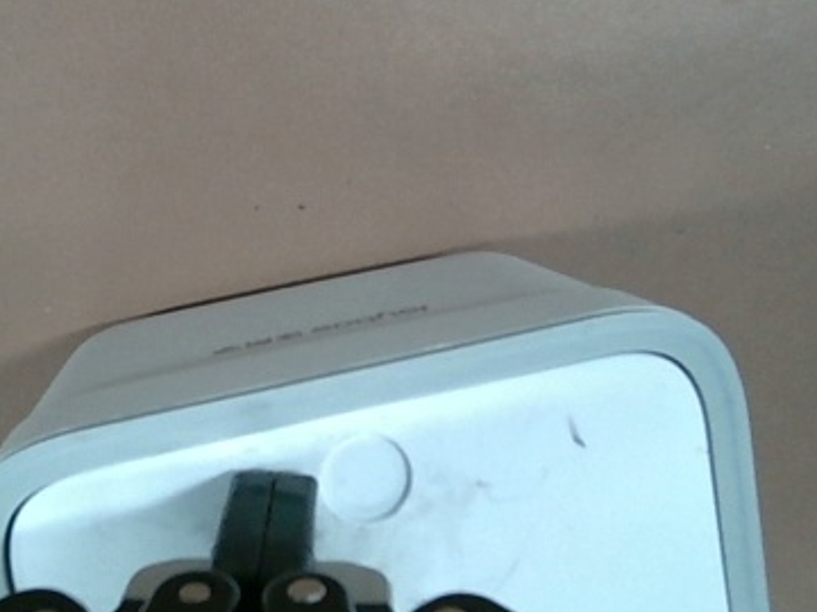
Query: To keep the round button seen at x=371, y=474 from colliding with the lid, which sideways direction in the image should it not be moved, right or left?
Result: right
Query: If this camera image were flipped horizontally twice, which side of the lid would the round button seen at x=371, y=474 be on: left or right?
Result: left
